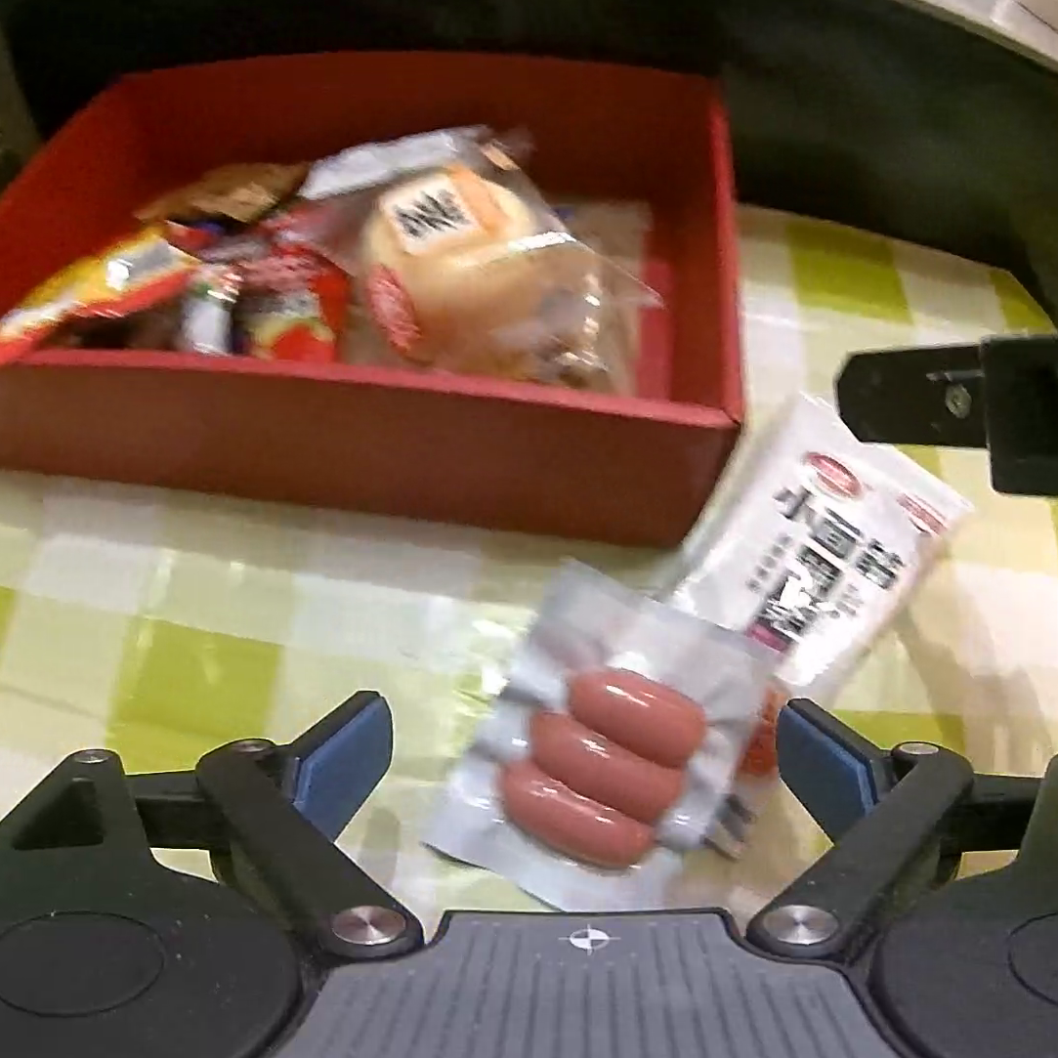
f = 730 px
Could you tell me how far apart the red box located at 435,447 and the white packet located at 592,623 really are, in metres?
Answer:
0.063 metres
how wide is the white packet located at 592,623, more than 0.1 metres?
Answer:
no
How far from the camera would you say the red box is, in metres?
Answer:
0.193 metres
